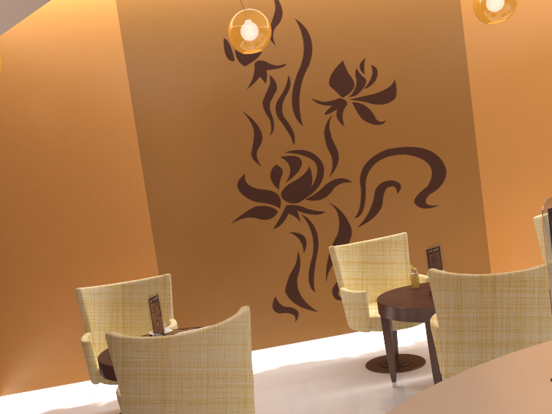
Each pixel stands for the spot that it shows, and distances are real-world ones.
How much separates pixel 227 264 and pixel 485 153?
8.68 feet

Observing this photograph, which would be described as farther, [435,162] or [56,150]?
[435,162]

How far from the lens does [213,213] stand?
5.75 metres

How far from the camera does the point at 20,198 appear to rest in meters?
5.42

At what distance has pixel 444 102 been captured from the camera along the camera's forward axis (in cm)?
615

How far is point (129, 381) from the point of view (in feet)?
9.96

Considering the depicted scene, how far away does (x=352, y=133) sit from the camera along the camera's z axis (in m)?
5.98

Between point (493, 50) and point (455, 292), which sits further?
point (493, 50)

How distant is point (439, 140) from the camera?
242 inches

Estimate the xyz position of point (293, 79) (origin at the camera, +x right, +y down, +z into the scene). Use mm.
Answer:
(153, -1137, 5866)

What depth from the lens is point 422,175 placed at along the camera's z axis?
612 centimetres

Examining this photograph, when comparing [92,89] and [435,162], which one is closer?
[92,89]

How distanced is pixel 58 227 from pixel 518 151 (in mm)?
4293

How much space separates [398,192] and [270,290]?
1.49 metres

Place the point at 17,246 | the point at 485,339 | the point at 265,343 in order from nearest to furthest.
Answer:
the point at 485,339, the point at 17,246, the point at 265,343

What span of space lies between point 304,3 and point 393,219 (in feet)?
6.93

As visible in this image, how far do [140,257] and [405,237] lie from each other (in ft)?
7.50

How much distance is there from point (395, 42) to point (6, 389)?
463cm

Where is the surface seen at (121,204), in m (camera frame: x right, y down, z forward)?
(-1.34, -0.02, 5.59)

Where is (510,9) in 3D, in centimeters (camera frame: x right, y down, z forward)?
(164, -137, 471)

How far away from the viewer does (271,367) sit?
18.4 feet

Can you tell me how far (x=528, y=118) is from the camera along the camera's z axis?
6.32 metres

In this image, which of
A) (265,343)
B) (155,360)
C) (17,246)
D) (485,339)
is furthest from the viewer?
(265,343)
